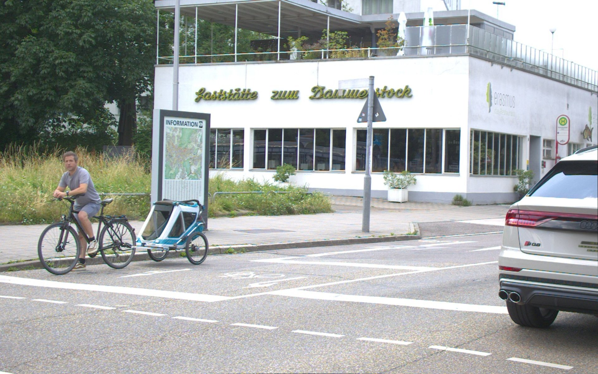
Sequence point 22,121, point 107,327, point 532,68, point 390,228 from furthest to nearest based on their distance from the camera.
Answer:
1. point 22,121
2. point 532,68
3. point 390,228
4. point 107,327

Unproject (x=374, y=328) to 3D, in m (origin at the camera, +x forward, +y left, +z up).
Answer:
(9.81, -0.71, -1.33)

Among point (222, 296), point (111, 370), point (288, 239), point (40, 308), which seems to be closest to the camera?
point (111, 370)

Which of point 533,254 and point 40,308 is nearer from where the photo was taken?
point 533,254

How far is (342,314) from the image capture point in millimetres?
10729

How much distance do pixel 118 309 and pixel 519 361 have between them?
4419mm

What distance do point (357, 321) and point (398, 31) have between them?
27247 millimetres

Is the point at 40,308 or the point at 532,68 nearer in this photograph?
the point at 40,308

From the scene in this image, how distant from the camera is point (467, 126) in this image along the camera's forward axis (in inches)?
1386

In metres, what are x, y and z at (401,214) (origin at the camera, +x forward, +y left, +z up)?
(30.40, -2.98, -0.89)

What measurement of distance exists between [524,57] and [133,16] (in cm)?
1491

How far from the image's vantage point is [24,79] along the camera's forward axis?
4095 centimetres

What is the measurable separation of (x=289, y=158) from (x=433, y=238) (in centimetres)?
1563

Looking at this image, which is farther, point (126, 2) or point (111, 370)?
point (126, 2)

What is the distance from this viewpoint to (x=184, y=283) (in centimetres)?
1351

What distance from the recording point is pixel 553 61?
4260cm

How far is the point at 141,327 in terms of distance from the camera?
32.0ft

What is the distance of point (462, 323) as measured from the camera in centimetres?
1003

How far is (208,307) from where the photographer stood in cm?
1111

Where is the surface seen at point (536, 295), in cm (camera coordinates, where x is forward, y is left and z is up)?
(840, -188, -88)

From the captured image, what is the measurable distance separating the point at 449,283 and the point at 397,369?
19.3 ft

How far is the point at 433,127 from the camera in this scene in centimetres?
3596

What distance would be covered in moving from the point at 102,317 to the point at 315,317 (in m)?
2.08
